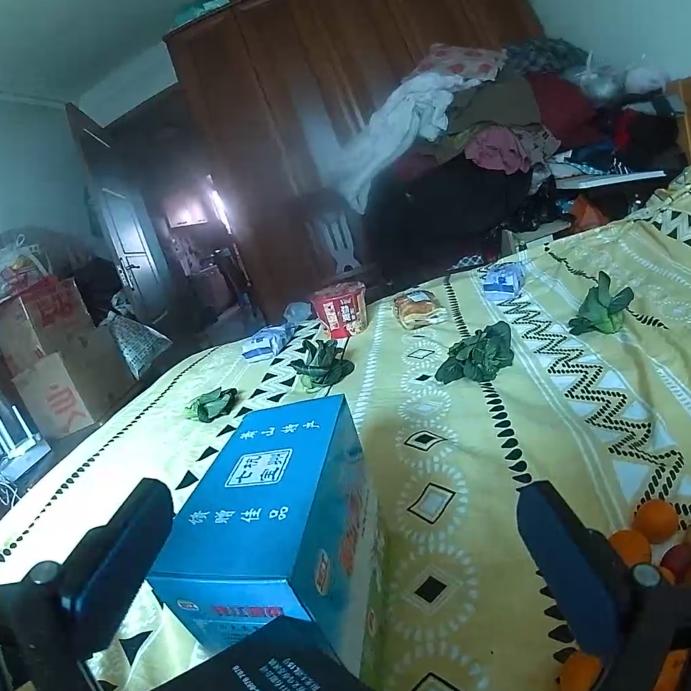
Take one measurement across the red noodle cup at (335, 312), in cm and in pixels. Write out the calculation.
Actual span ≈ 11.1 cm
Edge pixels: (319, 318), (365, 303)
Span in the image = √((365 − 319)² + (318 − 303)²) = 48 px
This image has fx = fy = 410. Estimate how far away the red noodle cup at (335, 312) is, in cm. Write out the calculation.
Distance = focal length × actual span / span in the image = 410 × 11.1 / 48 = 94.8 cm
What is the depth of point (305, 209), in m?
1.883
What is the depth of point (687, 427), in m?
0.302
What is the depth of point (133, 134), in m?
2.284
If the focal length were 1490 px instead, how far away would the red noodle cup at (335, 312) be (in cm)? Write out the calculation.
Distance = focal length × actual span / span in the image = 1490 × 11.1 / 48 = 344.6 cm
